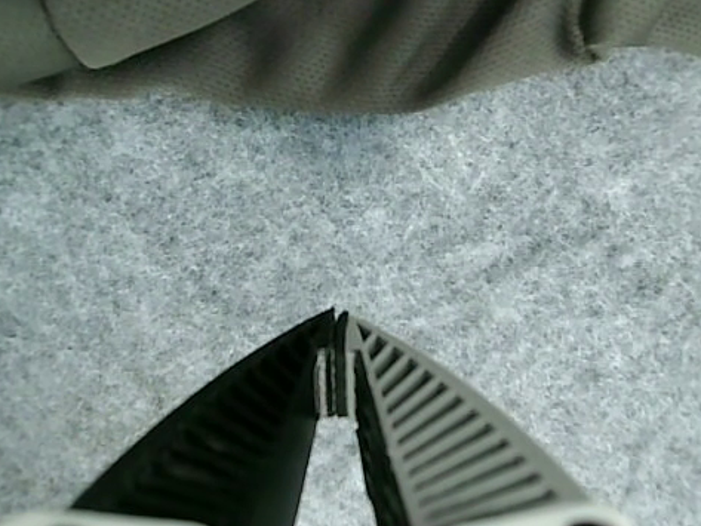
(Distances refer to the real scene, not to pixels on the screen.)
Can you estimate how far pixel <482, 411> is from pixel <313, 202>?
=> 65 mm
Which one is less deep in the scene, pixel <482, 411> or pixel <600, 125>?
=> Going with pixel <482, 411>.
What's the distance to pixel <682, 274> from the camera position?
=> Around 161 mm.
